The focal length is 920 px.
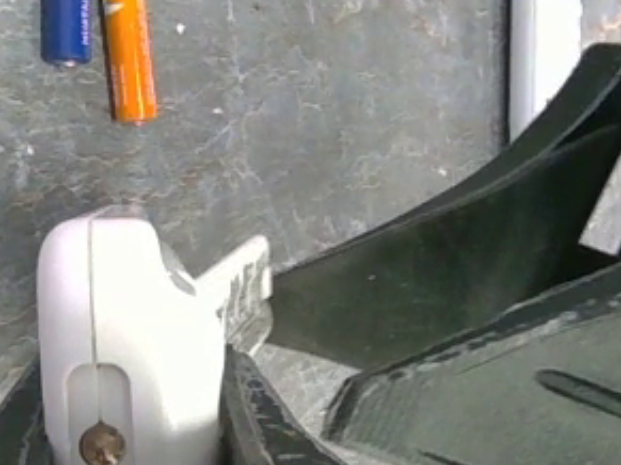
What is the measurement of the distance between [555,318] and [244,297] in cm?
6.7

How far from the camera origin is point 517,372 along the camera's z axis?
0.166 metres

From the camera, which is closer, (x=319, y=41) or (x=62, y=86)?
(x=62, y=86)

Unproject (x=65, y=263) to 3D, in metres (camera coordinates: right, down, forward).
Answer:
(-0.027, 0.003, 0.097)

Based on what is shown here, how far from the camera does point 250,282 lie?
206mm

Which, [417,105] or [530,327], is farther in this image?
[417,105]

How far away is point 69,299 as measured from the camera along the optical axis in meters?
0.096

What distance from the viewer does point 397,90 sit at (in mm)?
352

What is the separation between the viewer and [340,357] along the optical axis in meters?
0.226

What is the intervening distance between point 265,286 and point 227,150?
0.065m

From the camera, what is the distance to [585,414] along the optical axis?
172 millimetres

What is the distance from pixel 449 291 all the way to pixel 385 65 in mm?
135

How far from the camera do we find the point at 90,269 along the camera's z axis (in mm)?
97

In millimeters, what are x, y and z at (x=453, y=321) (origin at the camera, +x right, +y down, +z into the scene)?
(34, 22, 234)

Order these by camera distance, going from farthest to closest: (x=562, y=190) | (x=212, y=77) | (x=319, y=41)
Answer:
(x=319, y=41) > (x=212, y=77) > (x=562, y=190)

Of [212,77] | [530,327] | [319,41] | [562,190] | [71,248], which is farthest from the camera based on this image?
[319,41]

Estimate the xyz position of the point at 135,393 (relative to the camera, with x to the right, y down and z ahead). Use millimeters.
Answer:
(-19, 17, 97)

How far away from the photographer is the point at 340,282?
8.72 inches

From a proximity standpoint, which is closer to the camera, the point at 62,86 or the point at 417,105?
the point at 62,86

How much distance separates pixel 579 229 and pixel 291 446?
0.508ft

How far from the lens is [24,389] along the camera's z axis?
0.119m
